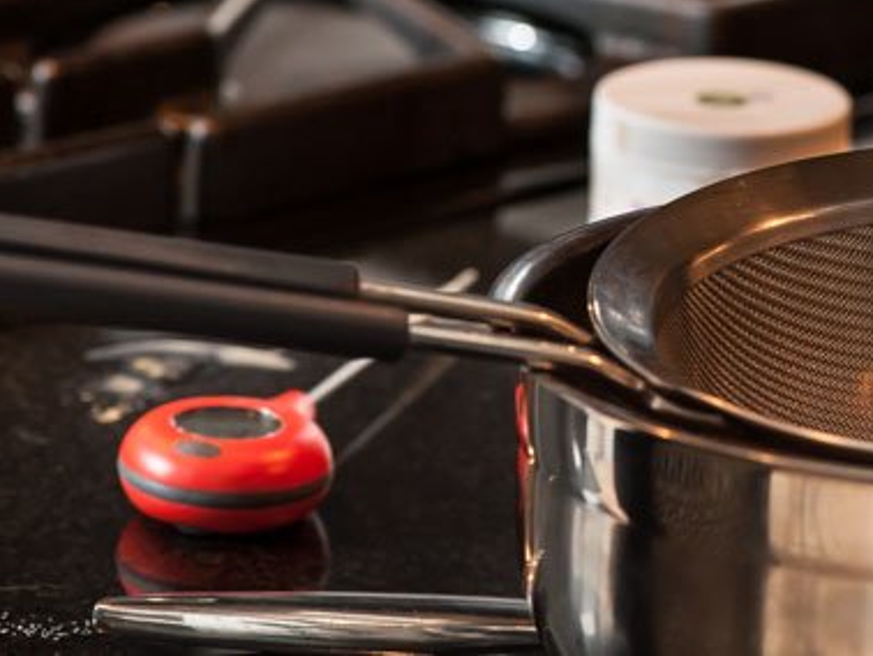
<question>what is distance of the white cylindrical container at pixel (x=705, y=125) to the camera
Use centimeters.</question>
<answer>Estimated at 108.7 centimeters.</answer>
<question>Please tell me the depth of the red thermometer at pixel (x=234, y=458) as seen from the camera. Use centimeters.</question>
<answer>Approximately 98.0 centimeters.</answer>
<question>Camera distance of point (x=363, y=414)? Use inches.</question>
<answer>It's about 41.6 inches away.</answer>
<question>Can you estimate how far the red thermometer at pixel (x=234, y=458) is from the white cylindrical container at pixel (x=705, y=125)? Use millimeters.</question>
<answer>About 175 millimeters apart.</answer>
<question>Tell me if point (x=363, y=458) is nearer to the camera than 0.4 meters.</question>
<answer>Nope.</answer>
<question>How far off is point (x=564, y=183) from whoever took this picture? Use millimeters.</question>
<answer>Estimated at 1221 millimeters.</answer>
